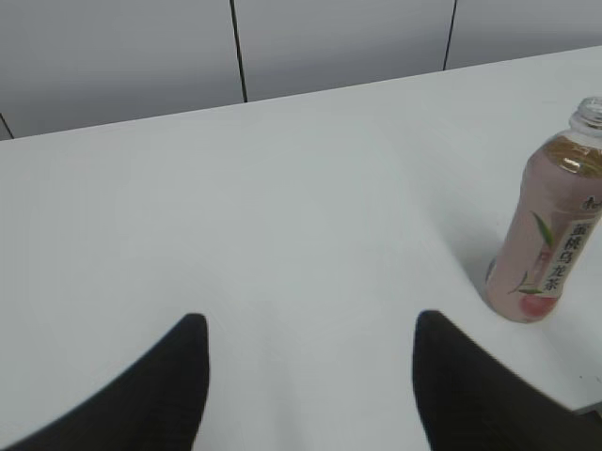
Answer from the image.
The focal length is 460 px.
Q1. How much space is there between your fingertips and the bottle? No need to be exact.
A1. about 29 cm

